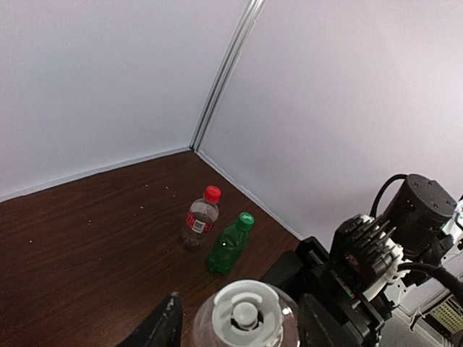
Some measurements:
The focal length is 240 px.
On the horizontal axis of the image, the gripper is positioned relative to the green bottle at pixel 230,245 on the right.
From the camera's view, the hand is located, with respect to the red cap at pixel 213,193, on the right.
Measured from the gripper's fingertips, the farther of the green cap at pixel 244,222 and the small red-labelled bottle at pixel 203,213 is the small red-labelled bottle.
